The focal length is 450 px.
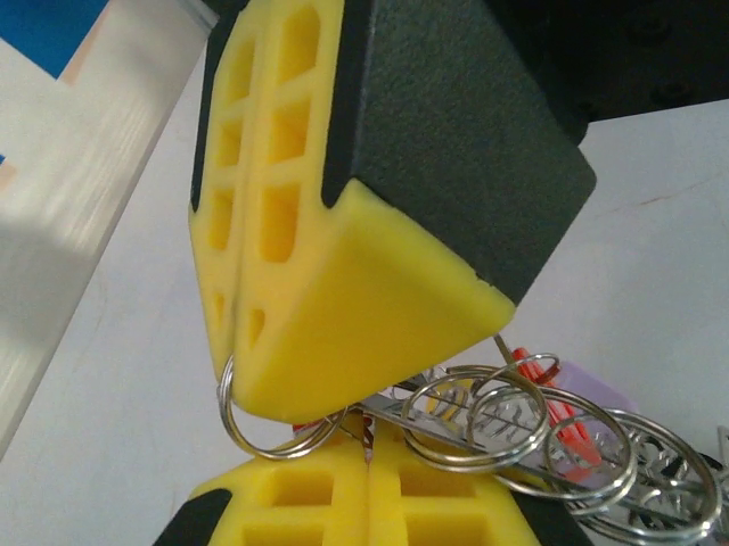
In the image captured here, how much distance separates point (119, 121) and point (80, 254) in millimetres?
199

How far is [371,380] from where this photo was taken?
6.6cm

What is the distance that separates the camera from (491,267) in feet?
0.203

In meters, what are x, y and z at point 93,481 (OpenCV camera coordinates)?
(-0.227, 0.176, 0.372)

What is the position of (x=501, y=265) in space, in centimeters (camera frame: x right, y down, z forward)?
(1.9, -0.1, 6.3)

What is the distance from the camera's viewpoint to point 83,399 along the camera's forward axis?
43.4cm

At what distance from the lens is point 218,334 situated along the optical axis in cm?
6.9

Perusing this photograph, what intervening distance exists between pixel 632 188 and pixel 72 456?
1.618 feet

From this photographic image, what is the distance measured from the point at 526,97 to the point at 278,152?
0.118ft

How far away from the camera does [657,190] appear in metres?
0.242

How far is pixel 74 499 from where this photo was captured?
37.4 cm

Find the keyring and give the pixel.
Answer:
(501, 438)

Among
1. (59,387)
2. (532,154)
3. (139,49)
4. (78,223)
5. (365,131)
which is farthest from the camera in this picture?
(139,49)

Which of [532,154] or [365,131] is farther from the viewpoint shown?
[532,154]

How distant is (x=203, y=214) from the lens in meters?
0.078

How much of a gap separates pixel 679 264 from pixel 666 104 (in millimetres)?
175

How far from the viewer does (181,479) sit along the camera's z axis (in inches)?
12.70

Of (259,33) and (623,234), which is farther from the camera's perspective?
(623,234)
